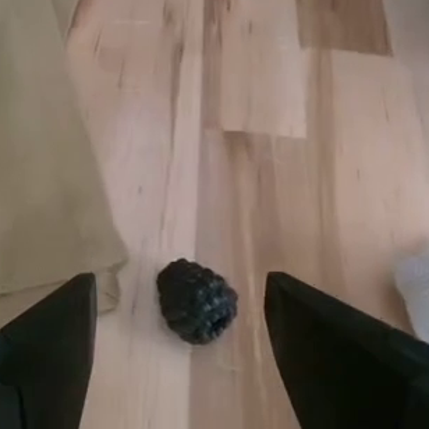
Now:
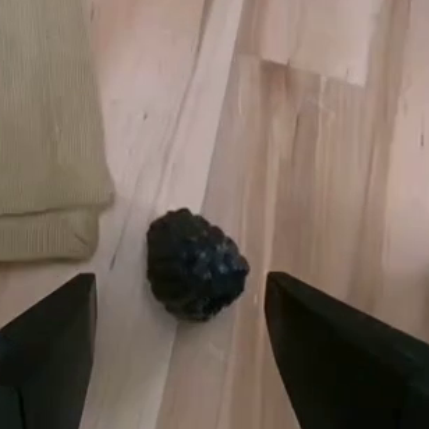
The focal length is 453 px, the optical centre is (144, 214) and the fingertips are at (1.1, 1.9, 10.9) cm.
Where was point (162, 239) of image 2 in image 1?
[169, 284]
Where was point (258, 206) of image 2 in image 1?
[239, 247]
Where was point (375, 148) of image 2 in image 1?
[322, 186]
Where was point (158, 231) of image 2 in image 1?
[164, 279]
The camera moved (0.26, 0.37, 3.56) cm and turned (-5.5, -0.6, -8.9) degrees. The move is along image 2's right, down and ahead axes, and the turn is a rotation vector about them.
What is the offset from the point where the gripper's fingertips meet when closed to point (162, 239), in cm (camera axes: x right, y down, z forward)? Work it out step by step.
In image 1: (169, 284)
Lens distortion: small
Corrected for the turn = (169, 284) rotated by (5.5, 0.6, 8.9) degrees = (166, 244)
Parallax in y = 244 − 239 = 5 px, too small to triangulate
Depth by eye ≈ 10.8 cm
Right of the camera = (x − centre x) × depth / focal length = (162 − 144) × 10.8 / 453 = 0.4 cm
Down from the camera = (y − centre y) × depth / focal length = (239 − 214) × 10.8 / 453 = 0.6 cm
From the fingertips = (right, down, depth) − fingertips = (0.4, 0.6, 10.8) − (1.1, 1.9, 10.9) = (-0.7, -1.3, -0.1) cm
Would closing now pinch that exact spot? maybe
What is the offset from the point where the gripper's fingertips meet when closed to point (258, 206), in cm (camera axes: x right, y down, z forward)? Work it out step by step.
In image 1: (239, 247)
Lens distortion: small
Corrected for the turn = (239, 247) rotated by (5.5, 0.6, 8.9) degrees = (241, 218)
Parallax in x = 241 − 258 = -17 px
Pixels from centre = 241 − 144 = 97 px
Depth = (focal length × move right − pixels from centre × move ahead) / parallax = (453 × 0.26 − 97 × 3.56) / (-17) = (117.78 − 345.32) / (-17) = -227.54 / (-17) = 13.4 cm
Right of the camera = (x − centre x) × depth / focal length = (258 − 144) × 13.4 / 453 = 3.4 cm
Down from the camera = (y − centre y) × depth / focal length = (206 − 214) × 13.4 / 453 = -0.2 cm
From the fingertips = (right, down, depth) − fingertips = (3.4, -0.2, 13.4) − (1.1, 1.9, 10.9) = (2.3, -2.1, 2.5) cm
Would closing now pinch that exact spot? no
